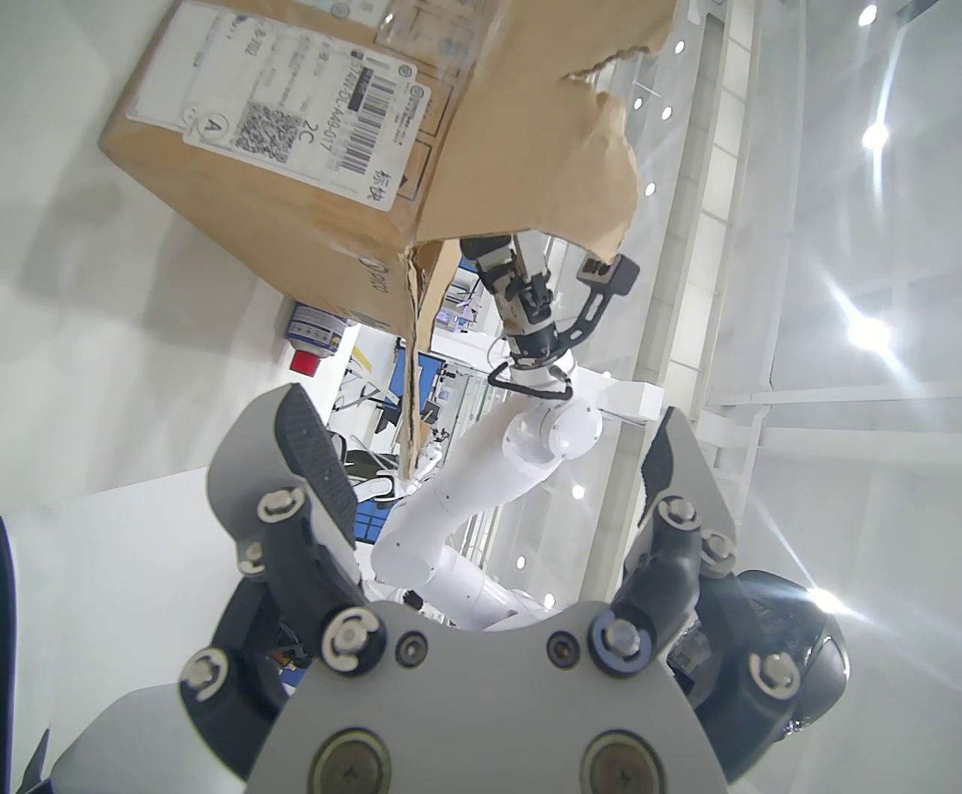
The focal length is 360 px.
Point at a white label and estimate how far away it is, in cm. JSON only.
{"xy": [316, 108], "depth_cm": 17.1}
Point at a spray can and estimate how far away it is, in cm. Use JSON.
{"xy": [316, 331], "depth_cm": 45.3}
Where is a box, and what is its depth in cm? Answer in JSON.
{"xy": [332, 141], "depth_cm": 17.2}
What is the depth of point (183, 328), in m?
0.26
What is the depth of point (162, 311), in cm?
23.6
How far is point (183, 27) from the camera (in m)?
0.16
